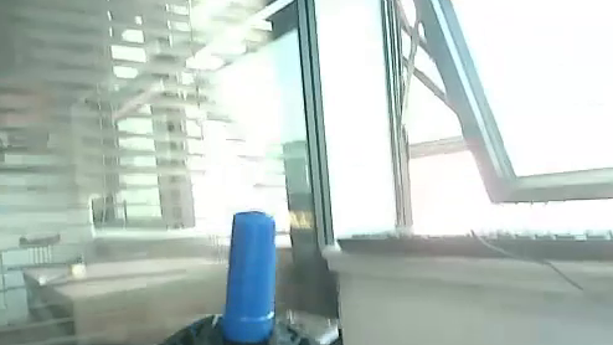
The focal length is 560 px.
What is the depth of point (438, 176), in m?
1.240
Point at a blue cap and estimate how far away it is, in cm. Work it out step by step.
Pixel: (250, 276)
Opposite edges: (246, 343), (257, 211)
Span in the image = √((257 − 246)² + (343 − 211)²) = 132 px
True span ≈ 2.8 cm
Distance = focal length × true span / span in the image = 560 × 2.8 / 132 = 11.9 cm
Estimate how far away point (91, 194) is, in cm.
75.8
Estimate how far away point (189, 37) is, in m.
0.842
